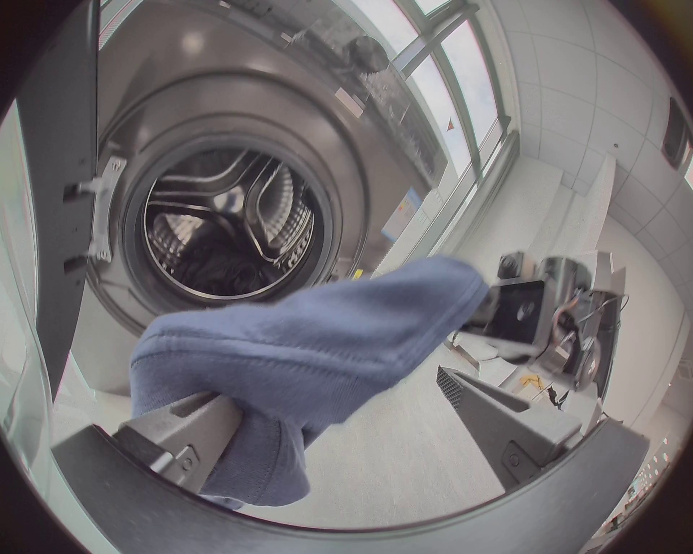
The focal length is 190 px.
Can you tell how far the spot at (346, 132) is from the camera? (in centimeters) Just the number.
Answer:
21.9
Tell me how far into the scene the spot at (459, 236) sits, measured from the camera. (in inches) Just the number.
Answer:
74.2
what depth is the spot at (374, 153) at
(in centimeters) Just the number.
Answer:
25.9
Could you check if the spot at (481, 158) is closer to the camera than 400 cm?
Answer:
yep
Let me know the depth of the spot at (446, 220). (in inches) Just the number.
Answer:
72.6
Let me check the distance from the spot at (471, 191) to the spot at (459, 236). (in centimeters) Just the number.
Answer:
58.3
